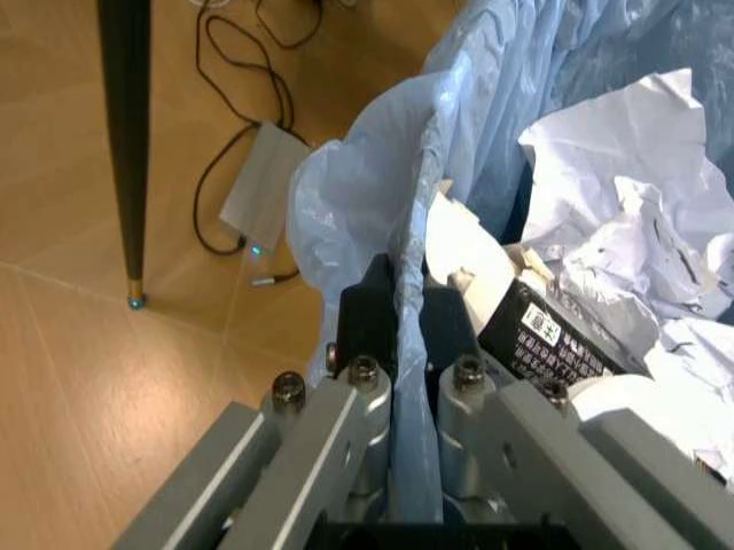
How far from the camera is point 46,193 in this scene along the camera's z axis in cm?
77.1

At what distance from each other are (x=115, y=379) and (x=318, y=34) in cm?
91.6

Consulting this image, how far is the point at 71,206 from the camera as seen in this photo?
78.0 cm

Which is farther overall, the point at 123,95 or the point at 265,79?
the point at 265,79

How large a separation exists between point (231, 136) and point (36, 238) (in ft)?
1.433

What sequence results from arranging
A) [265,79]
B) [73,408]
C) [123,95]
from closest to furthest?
[123,95] < [73,408] < [265,79]

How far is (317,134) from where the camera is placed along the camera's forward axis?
105.1 centimetres

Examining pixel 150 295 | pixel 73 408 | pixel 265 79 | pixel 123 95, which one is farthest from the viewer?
pixel 265 79

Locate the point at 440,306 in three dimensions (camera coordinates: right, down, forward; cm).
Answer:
(2.2, 0.6, 10.9)

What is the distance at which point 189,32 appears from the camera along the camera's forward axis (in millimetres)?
1008

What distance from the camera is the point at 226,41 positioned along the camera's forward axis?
1.039 m

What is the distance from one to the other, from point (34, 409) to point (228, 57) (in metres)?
0.761

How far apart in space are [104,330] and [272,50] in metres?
0.719

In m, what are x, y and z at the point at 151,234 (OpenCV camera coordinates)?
(-0.469, -0.076, 0.820)

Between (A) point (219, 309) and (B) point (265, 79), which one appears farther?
(B) point (265, 79)

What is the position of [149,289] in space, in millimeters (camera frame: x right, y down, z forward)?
(-454, 15, 786)

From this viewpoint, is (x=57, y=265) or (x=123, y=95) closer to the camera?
(x=123, y=95)

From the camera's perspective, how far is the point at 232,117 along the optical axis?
0.975 m

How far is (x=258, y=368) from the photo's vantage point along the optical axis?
0.815 metres

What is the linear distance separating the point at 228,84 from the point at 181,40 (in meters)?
0.150

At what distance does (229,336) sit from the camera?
81.4cm

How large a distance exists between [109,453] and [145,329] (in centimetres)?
18.2

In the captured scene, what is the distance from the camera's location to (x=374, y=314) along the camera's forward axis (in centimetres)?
10.9
